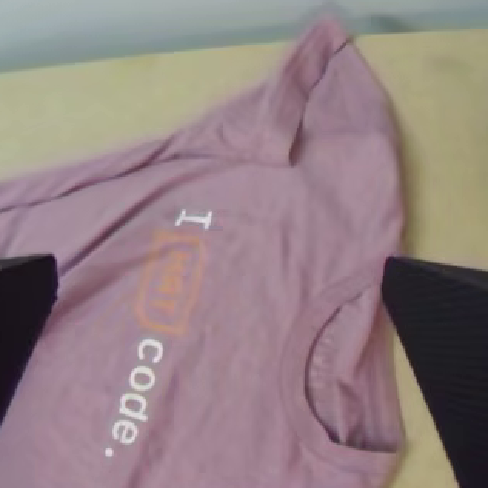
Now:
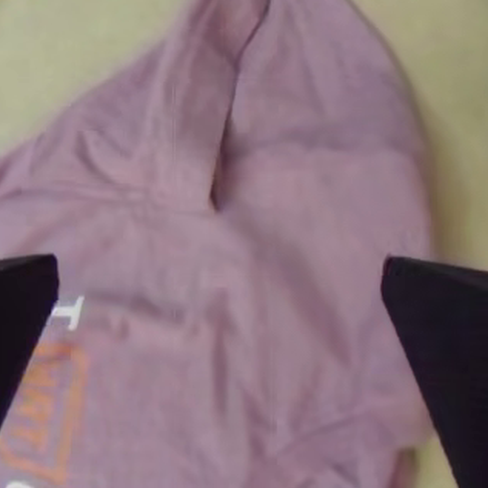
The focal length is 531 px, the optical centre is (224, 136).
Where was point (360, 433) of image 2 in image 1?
[362, 279]
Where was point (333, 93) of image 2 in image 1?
[353, 112]
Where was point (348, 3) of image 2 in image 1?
[364, 68]
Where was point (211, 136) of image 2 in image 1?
[291, 128]
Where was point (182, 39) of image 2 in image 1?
[279, 81]
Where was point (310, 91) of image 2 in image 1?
[341, 111]
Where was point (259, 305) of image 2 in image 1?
[310, 215]
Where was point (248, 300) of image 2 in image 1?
[304, 213]
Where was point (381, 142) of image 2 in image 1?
[377, 136]
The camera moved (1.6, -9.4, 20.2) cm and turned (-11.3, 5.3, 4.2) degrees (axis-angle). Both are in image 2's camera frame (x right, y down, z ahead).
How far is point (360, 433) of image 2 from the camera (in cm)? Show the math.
Same point in image 1: (362, 279)
Lens distortion: too large to triangulate
Estimated depth ≈ 18.4 cm
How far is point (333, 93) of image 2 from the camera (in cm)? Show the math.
Same point in image 1: (353, 112)
Lens distortion: small
Without the rotation = (353, 112) rotated by (11.3, -5.3, -4.2) degrees = (299, -2)
Disparity in y = -2 − 93 = -95 px
Pixels from centre = -2 − 136 = -138 px
Depth = (focal length × move down − pixels from centre × move ahead) ÷ disparity = (531 × (-9.4) − (-138) × 20.2) ÷ (-95) = (-4991.4 − (-2787.6)) ÷ (-95) = -2203.8 ÷ (-95) = 23.2 cm
